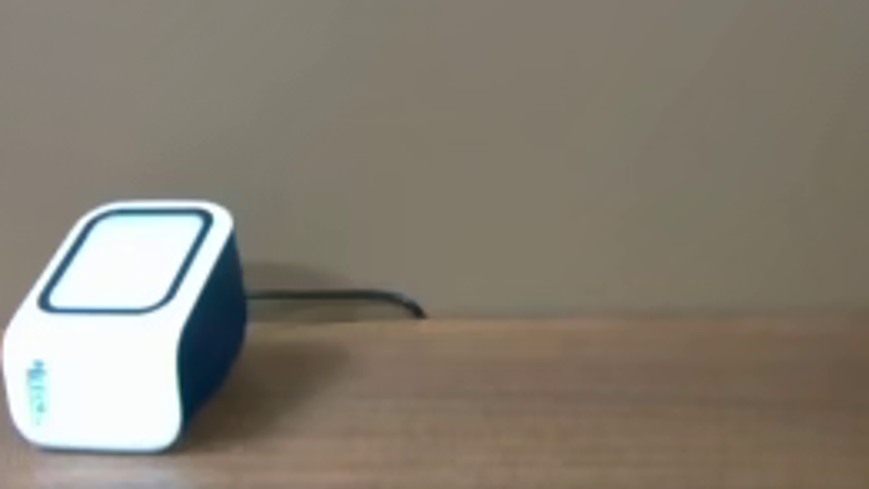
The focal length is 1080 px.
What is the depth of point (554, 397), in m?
0.552
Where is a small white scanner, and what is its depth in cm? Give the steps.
Pixel: (121, 340)
Edge pixels: (8, 326), (244, 326)
Span in pixels = 244 - 8 = 236 px
True span ≈ 11.1 cm
Depth = focal length × true span / span in pixels = 1080 × 11.1 / 236 = 50.8 cm
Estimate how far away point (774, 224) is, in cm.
61.7
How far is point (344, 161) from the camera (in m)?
0.616
